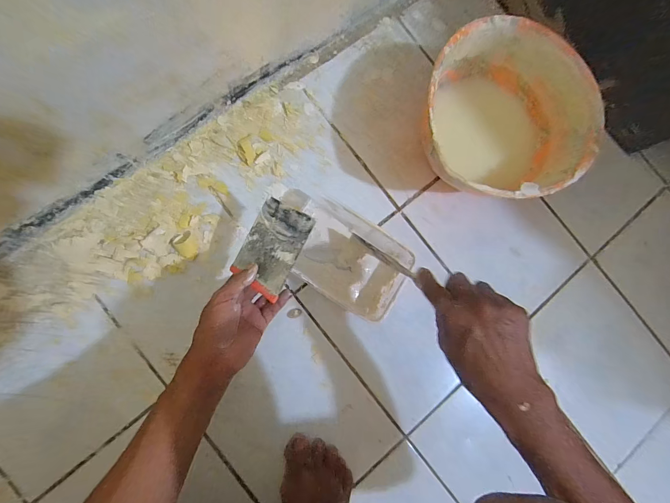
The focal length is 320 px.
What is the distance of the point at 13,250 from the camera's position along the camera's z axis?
15.36 inches

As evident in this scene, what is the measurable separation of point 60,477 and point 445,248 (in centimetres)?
59.2

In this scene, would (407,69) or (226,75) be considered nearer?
(226,75)

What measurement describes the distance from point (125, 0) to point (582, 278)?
0.679m

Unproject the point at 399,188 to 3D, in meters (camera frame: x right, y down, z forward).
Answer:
(0.096, -0.095, 0.491)

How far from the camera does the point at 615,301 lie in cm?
52.4

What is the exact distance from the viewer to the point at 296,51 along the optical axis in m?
0.465

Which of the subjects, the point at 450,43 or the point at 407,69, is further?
the point at 407,69

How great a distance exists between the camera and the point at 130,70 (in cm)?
29.9

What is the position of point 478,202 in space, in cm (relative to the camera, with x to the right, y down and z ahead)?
(21.9, -7.4, 49.9)

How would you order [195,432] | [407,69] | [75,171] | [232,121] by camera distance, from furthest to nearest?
[407,69] > [232,121] > [75,171] > [195,432]

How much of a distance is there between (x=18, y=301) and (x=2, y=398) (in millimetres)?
121

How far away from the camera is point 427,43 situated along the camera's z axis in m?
0.526

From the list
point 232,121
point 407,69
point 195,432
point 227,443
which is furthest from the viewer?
point 407,69

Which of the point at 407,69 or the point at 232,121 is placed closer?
the point at 232,121

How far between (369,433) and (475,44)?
1.760ft

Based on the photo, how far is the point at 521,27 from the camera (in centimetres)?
42.4

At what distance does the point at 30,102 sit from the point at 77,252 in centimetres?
20.8

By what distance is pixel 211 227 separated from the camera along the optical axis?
43.9 cm

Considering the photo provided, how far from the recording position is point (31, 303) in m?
0.396

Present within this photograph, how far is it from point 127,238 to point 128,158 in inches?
4.09

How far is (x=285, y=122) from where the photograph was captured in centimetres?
47.2

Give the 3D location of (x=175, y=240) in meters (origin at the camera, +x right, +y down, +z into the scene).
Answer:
(-0.218, -0.014, 0.425)
